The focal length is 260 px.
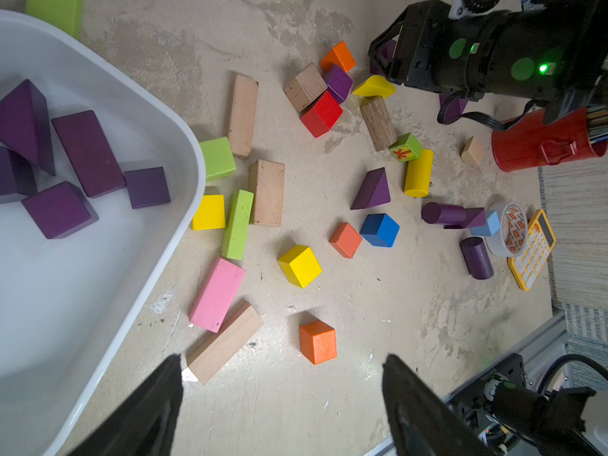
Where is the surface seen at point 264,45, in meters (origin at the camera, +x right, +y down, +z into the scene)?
(-0.043, -0.184, 0.266)

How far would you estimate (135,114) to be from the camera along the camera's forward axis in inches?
7.28

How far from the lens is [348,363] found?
0.325 m

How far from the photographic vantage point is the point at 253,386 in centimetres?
26.6

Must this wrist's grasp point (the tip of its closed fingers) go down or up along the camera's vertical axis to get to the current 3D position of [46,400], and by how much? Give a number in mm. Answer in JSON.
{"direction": "down", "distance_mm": 72}

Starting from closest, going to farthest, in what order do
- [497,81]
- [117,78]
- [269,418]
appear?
1. [117,78]
2. [497,81]
3. [269,418]

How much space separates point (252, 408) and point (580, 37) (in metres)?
0.385

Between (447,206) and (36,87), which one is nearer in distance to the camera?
(36,87)

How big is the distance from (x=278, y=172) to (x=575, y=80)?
0.222 meters

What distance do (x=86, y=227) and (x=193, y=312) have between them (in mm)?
110

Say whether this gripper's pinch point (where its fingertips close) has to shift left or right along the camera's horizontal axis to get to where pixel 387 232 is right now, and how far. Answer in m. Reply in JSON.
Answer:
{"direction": "right", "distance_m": 0.107}

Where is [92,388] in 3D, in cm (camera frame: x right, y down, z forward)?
(-13.1, 9.3, 14.9)

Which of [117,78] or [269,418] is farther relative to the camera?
[269,418]

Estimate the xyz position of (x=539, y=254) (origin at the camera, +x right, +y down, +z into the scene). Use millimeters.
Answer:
(447, 46, 526)

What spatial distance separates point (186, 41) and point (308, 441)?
0.416 metres

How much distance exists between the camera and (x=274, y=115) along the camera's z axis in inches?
10.80

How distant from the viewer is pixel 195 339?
238mm

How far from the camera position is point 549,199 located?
590mm

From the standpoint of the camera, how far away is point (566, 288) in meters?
0.600

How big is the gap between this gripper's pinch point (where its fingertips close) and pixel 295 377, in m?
0.222

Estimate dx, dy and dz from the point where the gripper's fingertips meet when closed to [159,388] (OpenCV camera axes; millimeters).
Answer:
(-36, -3, -21)

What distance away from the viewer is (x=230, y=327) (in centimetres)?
24.0

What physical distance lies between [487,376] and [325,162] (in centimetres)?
44.1

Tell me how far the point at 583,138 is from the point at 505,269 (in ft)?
0.718

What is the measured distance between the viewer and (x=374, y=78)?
0.314 metres

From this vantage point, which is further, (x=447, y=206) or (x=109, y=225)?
(x=447, y=206)

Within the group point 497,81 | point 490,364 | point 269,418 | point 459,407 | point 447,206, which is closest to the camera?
point 497,81
